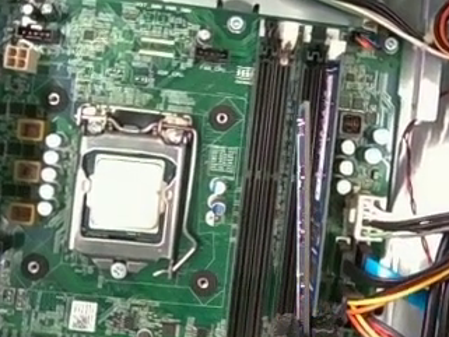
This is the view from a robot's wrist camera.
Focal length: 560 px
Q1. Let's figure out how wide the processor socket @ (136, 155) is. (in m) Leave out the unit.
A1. 0.049

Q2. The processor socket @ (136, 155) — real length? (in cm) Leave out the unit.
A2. 6.9

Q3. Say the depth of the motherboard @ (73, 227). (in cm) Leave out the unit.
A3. 24.1

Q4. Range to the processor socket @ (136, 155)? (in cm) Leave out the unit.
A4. 24.4

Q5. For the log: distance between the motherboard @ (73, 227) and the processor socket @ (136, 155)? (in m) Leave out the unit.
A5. 0.041

